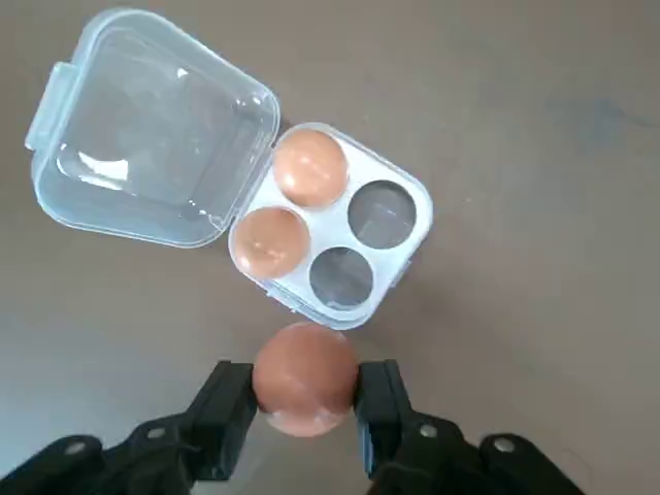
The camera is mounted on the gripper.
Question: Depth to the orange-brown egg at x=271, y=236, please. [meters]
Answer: approximately 0.223m

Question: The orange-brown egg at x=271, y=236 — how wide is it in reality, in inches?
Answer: approximately 1.7in

